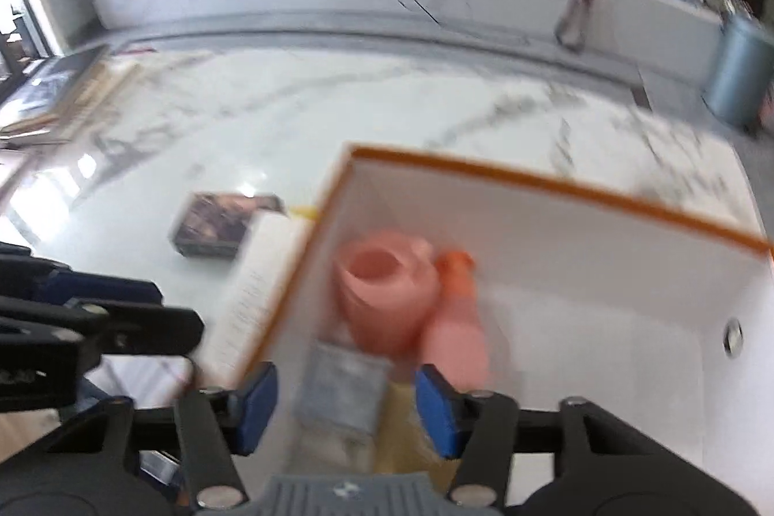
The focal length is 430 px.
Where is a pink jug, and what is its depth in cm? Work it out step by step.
Pixel: (385, 273)
Endpoints: (379, 231), (399, 353)
Size in the image = sqrt((399 - 379)**2 + (353 - 231)**2) = 124 px
Physical size ~ 7.8 cm
Depth = focal length * physical size / size in the image = 430 * 7.8 / 124 = 27.0 cm
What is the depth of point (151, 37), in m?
1.83
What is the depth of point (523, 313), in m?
0.30
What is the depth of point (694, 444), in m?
0.22
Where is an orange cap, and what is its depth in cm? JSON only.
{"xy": [456, 265], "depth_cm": 29.2}
